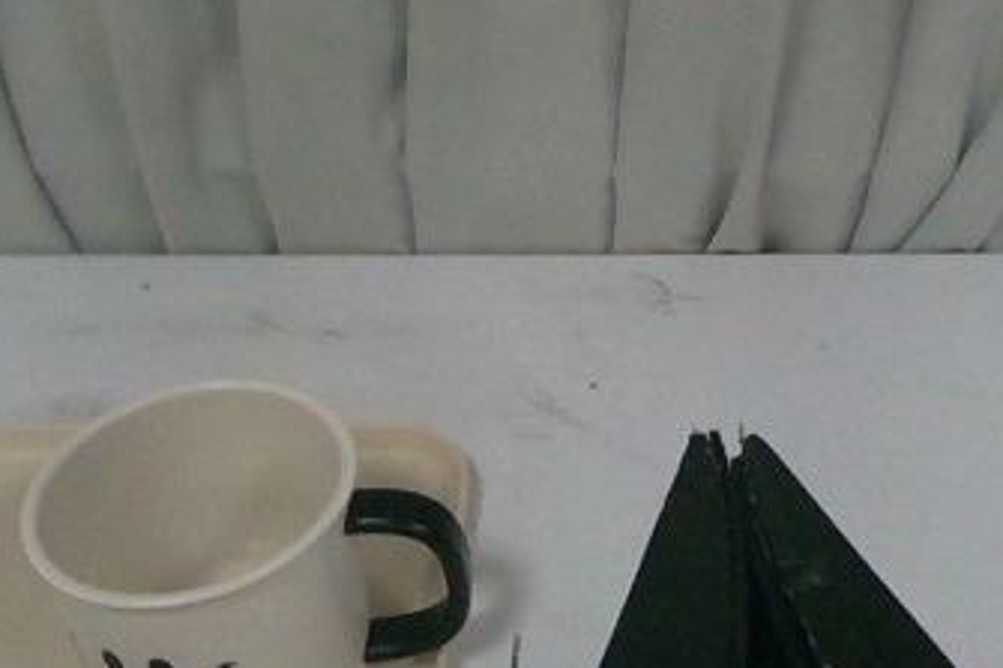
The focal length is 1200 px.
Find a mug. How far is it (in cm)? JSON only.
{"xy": [205, 624], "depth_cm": 31.4}
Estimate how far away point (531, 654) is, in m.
0.405
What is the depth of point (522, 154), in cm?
57.7
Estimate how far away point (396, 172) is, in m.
0.584
